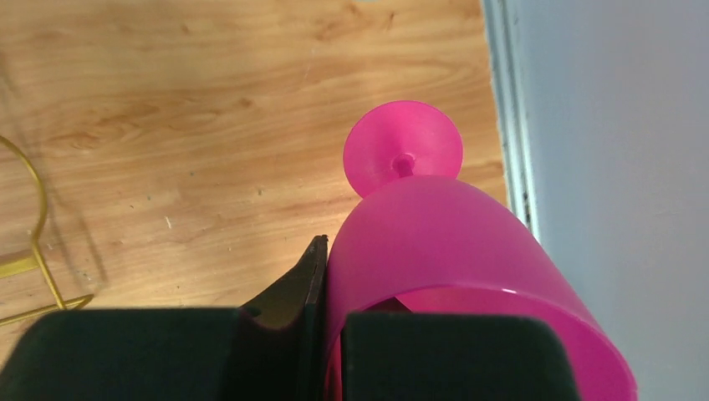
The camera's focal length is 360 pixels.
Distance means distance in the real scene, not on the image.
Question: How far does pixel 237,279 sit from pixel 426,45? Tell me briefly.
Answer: About 12.2 in.

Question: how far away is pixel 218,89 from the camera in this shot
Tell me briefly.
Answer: About 13.4 in from the camera.

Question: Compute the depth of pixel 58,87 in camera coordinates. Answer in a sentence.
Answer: Pixel 58,87 sits about 12.4 in away.

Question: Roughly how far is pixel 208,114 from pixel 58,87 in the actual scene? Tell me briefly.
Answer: approx 5.0 in

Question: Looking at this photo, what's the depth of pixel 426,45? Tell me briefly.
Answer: About 14.7 in.

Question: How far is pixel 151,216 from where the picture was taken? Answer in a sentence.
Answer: It's about 13.5 in away.

